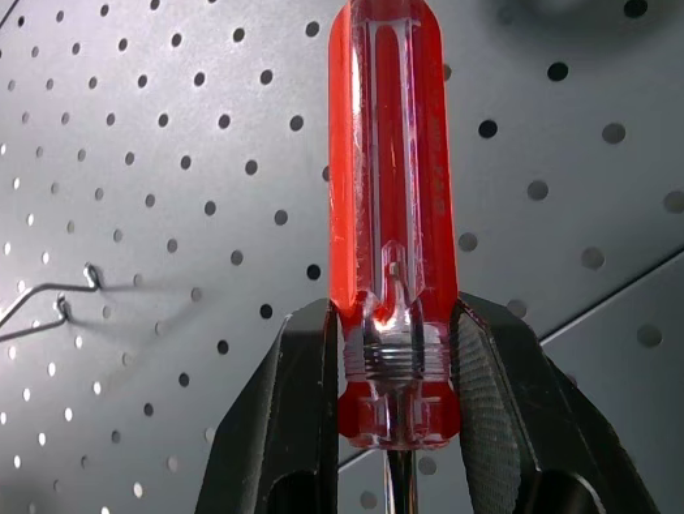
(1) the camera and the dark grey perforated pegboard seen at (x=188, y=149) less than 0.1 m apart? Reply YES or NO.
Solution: NO
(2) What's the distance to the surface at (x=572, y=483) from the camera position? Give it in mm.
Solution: The surface at (x=572, y=483) sits about 59 mm away.
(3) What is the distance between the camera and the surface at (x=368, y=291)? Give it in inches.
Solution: The camera is 3.8 in from the surface at (x=368, y=291).
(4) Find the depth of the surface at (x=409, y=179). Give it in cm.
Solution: About 10.0 cm from the camera.
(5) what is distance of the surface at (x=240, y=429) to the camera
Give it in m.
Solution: Approximately 0.067 m.
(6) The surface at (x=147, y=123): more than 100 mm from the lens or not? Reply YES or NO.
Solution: YES
